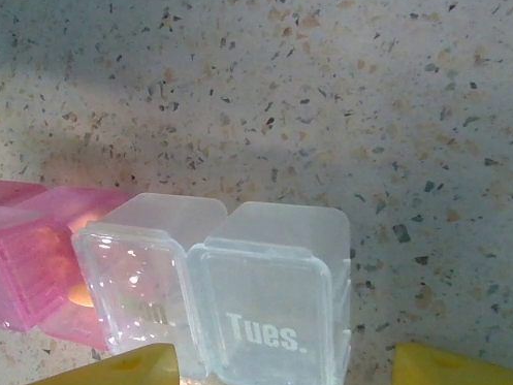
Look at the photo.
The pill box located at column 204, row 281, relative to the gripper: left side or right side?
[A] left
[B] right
A

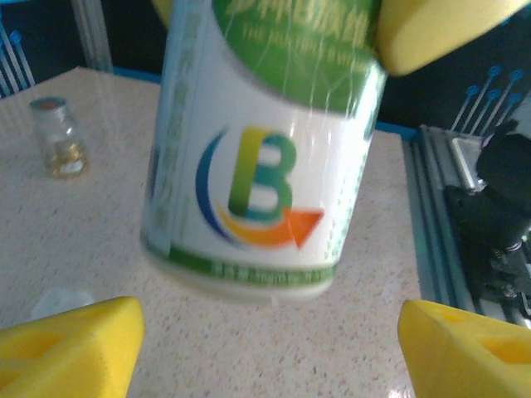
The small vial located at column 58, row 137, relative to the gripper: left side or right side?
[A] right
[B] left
B

